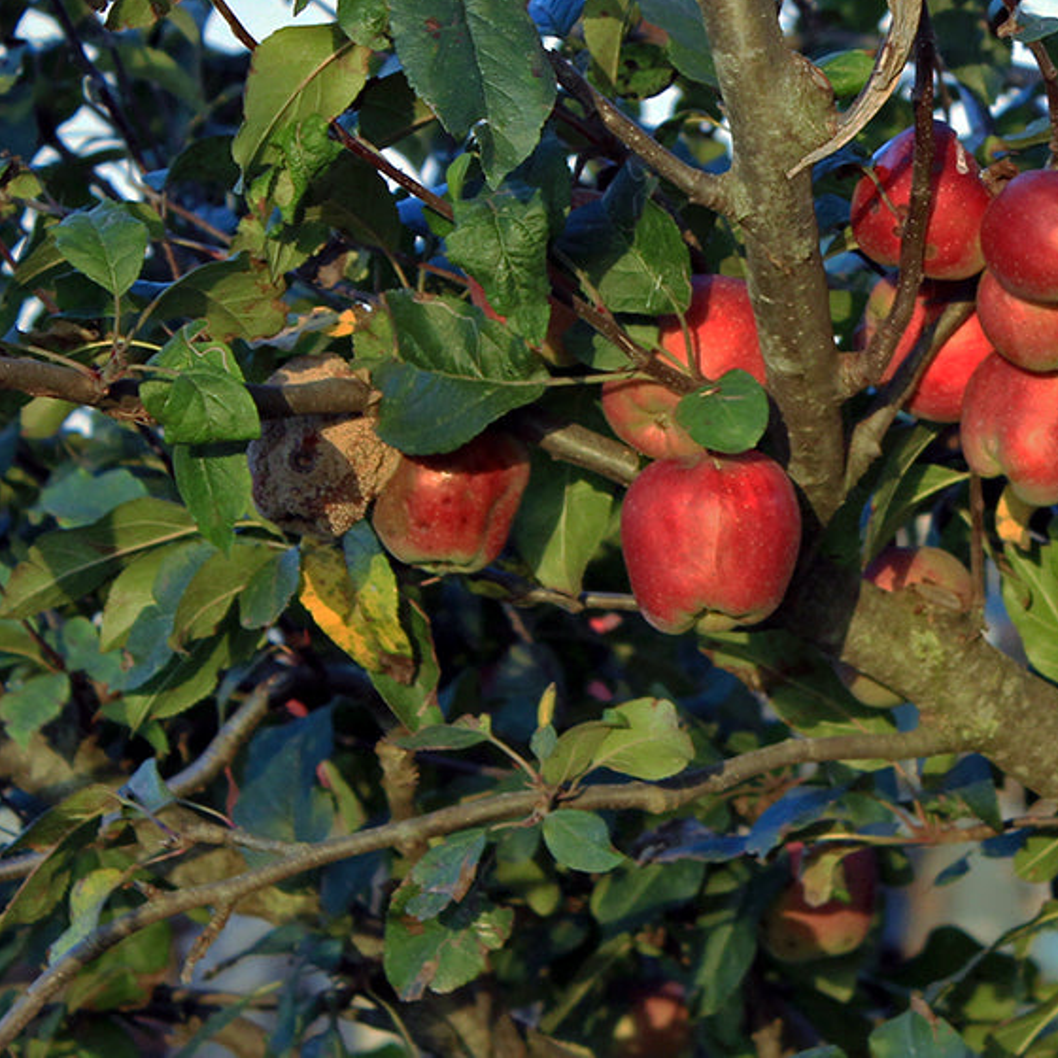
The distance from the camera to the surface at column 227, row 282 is 35.7in.
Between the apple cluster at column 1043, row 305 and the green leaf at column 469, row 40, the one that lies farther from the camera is the apple cluster.
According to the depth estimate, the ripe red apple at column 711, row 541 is 34.0in from the camera.
